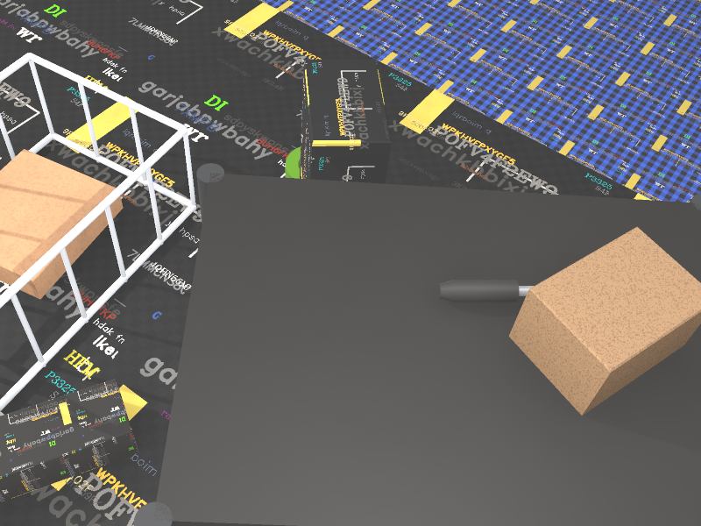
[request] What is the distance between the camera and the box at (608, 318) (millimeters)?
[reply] approximately 361 millimeters
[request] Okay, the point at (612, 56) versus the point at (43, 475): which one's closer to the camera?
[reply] the point at (43, 475)
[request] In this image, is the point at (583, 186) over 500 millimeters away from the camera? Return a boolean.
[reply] true
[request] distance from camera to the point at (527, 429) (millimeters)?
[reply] approximately 371 millimeters
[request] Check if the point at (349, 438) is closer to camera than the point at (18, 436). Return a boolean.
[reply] true
